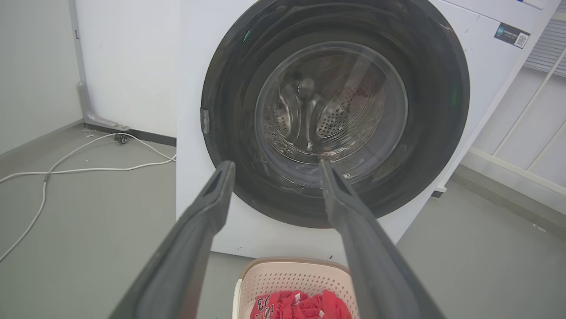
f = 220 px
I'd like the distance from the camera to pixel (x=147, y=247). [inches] About 25.2 inches.
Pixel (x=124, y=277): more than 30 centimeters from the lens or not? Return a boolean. true
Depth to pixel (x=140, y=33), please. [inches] I'd say 34.8 inches.
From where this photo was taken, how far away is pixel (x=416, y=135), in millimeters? Estimated at 426 millimeters.
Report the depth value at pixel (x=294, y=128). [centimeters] 50.3 centimeters or so.
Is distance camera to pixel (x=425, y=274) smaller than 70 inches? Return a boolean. true
